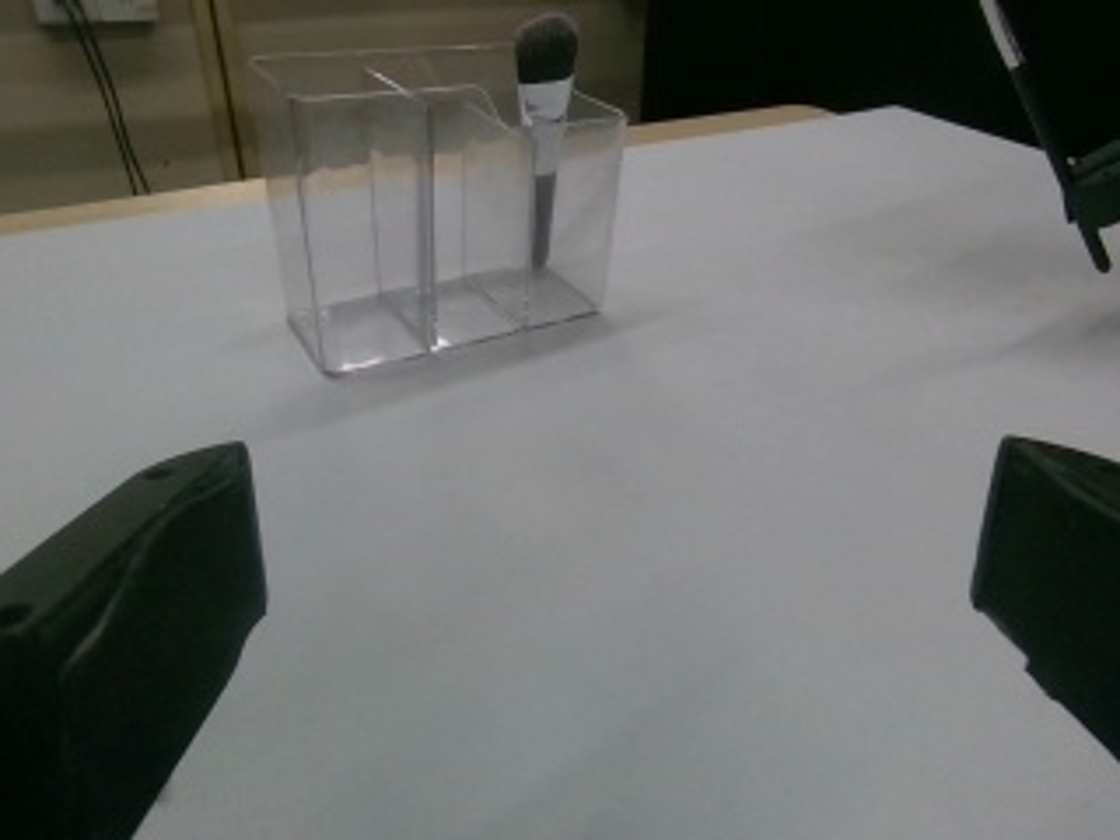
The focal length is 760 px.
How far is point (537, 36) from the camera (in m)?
0.241
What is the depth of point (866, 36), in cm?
125.5
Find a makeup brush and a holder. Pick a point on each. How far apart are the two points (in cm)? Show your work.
Makeup brush: at (561, 54), depth ≈ 24.6 cm
Holder: at (397, 141), depth ≈ 24.4 cm
Difference across the image ≈ 6.1 cm
Depth difference = 24.6 - 24.4 = 0.2 cm
Total distance = √(difference across the image² + depth difference²) = √(6.1² + 0.2²) = 6.1 cm
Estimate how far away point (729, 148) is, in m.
0.551
